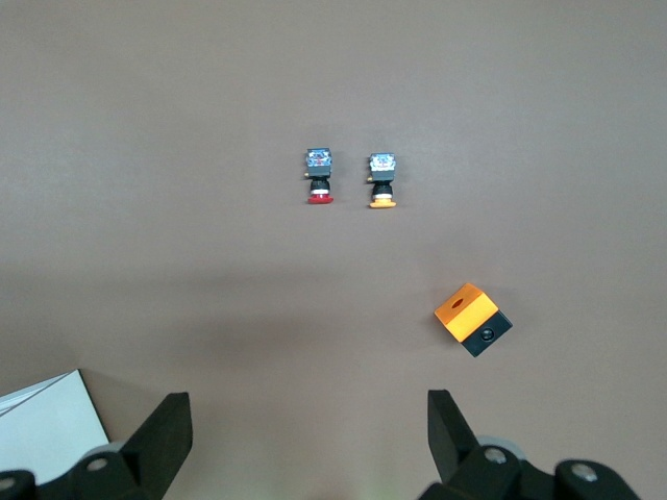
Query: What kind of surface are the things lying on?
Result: A plain, smooth grey-beige surface
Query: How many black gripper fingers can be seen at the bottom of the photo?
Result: There are two black gripper fingers.
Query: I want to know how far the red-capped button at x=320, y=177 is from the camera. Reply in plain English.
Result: 59.2 centimeters, roughly.
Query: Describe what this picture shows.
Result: Two small push-button parts, one with a red cap and one with a yellow-orange cap, lie on a plain surface near an orange and black block, with a white object at the lower left and black gripper fingers at the bottom edge.
